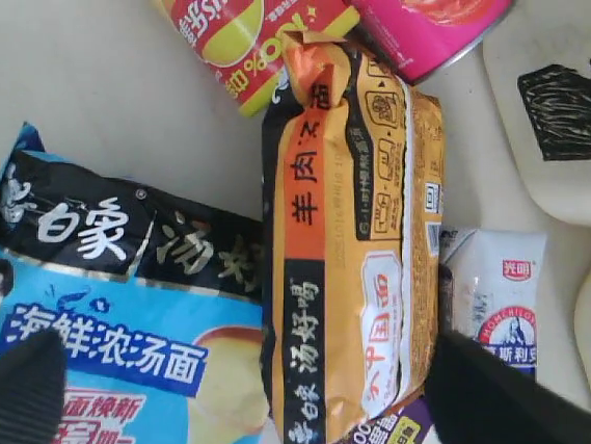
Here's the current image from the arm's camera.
What's the left-right separation from the fingertips to the orange-black packet at (352, 239)?
a: 0.036 metres to the right b: 0.036 metres to the left
a
Looking through the gripper camera, what's the vertical distance between the gripper's aim line and the orange-black packet at (352, 239), in m?
0.004 metres up
how far forward must the claw go to be level with the orange-black packet at (352, 239)
a: 0.070 metres b: 0.220 metres c: 0.039 metres d: 0.124 metres
a
